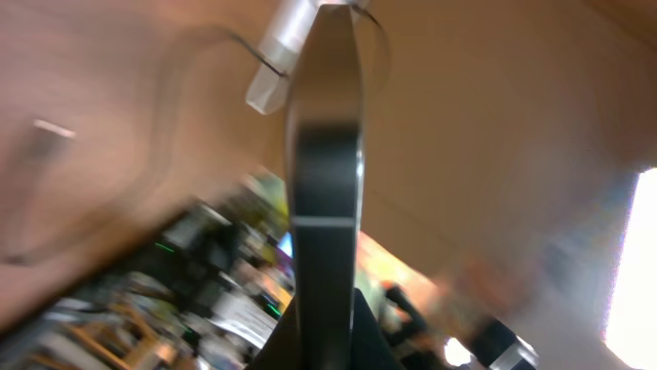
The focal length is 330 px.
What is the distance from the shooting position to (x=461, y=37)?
0.775 metres

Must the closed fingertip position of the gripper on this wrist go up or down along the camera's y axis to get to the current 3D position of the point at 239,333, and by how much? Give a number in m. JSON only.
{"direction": "down", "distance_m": 0.192}

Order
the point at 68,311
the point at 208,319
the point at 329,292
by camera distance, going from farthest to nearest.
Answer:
the point at 208,319 → the point at 68,311 → the point at 329,292

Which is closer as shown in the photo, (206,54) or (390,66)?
(206,54)

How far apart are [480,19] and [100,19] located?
77.8 cm

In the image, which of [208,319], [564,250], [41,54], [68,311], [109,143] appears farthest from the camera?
[564,250]

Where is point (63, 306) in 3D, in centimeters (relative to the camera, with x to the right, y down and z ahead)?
(-33.3, 15.1, 41.1)

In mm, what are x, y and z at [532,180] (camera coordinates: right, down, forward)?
(517, -14, 841)

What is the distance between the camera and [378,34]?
32.22 inches

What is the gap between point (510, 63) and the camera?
30.24 inches

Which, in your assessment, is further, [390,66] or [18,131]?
[390,66]

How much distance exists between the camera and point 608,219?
0.890 m

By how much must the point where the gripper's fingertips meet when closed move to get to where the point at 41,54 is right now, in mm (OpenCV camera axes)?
(-176, -114, 107)

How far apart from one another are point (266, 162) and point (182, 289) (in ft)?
1.590

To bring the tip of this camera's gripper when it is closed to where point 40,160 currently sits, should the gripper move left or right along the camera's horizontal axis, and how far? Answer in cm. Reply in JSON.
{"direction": "left", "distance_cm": 21.9}

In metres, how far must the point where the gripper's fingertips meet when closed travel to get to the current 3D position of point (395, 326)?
0.253

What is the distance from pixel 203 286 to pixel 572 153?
867mm

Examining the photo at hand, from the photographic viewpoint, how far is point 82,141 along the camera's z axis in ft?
0.903

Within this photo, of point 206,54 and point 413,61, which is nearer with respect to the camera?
point 206,54

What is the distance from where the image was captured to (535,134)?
2.643 ft

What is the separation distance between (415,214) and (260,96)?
58.4 cm

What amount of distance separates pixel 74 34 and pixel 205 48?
0.147 meters

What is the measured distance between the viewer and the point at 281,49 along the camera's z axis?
0.506 meters

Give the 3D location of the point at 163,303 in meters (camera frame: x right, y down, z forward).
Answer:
(-0.251, 0.178, 0.501)

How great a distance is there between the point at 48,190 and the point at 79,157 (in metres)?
0.035

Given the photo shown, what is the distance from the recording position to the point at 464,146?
0.858 meters

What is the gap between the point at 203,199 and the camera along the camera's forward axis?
2.156 ft
